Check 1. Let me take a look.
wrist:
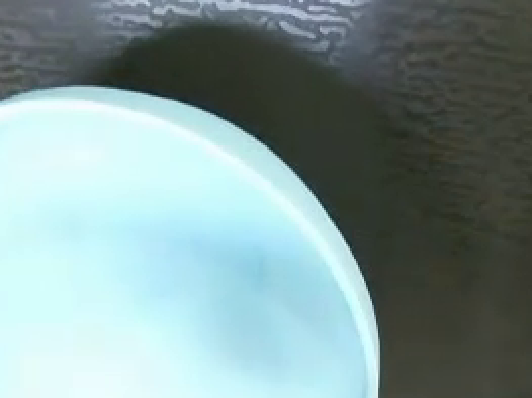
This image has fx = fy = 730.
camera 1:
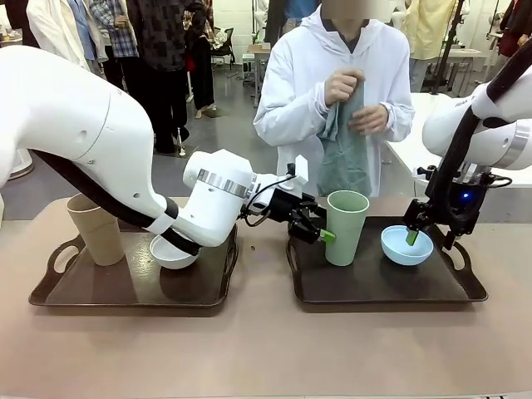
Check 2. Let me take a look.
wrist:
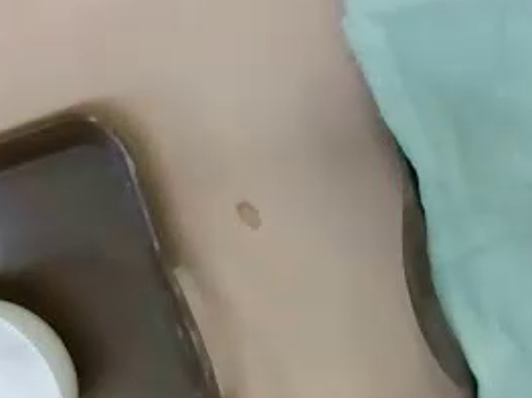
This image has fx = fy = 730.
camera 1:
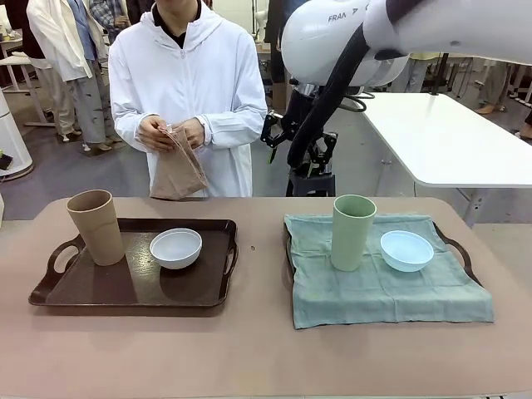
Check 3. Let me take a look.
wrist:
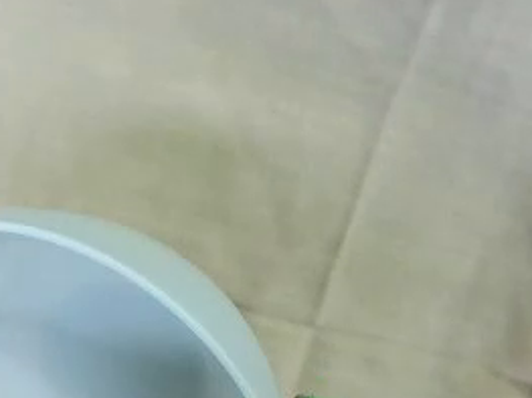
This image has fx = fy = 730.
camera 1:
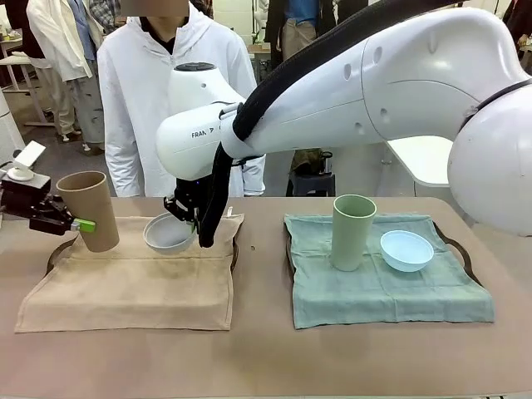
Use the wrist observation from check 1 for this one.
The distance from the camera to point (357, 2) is 157mm.
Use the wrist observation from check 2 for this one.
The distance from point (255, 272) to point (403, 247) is 82mm.
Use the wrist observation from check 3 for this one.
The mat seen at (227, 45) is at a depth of 220mm.
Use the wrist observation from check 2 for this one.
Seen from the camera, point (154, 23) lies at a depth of 376mm.
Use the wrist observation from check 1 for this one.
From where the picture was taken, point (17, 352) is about 167mm away.
